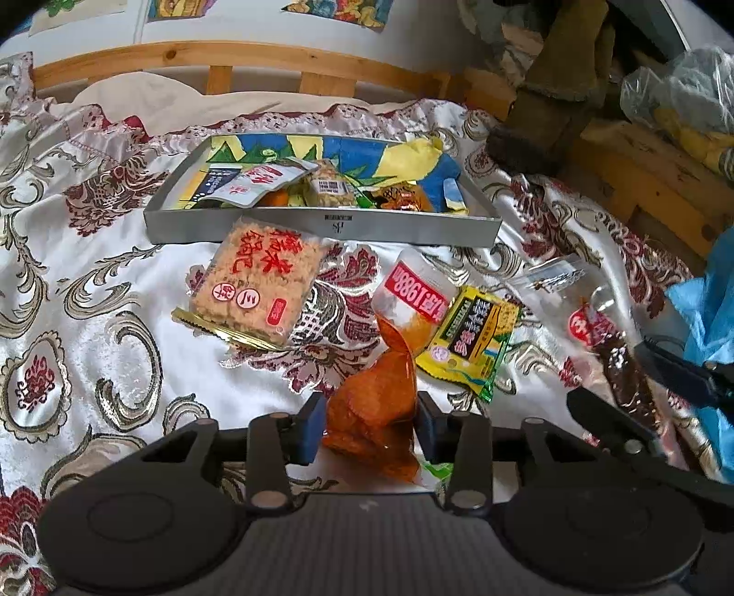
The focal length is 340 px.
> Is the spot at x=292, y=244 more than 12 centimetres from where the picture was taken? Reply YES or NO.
YES
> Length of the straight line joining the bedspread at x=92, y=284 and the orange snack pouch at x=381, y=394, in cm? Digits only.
23.5
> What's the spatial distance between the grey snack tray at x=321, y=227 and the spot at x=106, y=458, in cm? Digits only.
24.3
